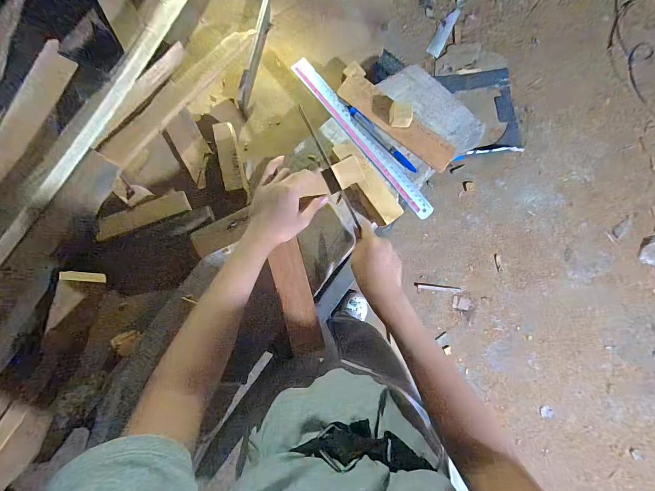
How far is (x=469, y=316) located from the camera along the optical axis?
127.5 centimetres

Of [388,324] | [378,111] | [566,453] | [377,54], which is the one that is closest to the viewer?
[388,324]

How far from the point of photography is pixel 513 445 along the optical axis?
1268 millimetres

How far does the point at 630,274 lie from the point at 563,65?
93.6 cm

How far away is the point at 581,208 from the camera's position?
1337 millimetres

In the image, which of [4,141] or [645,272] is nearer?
[4,141]

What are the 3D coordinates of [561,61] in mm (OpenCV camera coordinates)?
(1004, -791, 1361)

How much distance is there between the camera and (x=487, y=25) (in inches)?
54.87

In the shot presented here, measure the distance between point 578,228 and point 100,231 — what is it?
5.420ft

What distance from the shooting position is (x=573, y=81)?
53.79 inches

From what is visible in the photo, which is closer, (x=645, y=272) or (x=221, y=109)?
(x=221, y=109)

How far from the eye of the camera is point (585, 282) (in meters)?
1.32

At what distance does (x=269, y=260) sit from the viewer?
44.1 centimetres

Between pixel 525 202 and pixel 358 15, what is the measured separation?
43.35 inches

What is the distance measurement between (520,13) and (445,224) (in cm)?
98.3

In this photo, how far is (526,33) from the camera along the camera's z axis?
1.34 meters

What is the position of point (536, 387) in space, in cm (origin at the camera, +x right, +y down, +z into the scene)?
(84.9, 57.6, 127.4)

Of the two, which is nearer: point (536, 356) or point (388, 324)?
point (388, 324)

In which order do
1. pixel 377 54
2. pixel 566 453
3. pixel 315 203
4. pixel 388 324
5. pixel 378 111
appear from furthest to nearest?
pixel 566 453 > pixel 377 54 > pixel 378 111 > pixel 315 203 > pixel 388 324

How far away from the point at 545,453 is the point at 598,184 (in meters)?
1.12

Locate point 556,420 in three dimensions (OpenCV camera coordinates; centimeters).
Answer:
(93.1, 71.2, 127.6)

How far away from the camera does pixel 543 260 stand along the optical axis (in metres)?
1.32

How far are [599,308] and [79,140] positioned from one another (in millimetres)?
1783
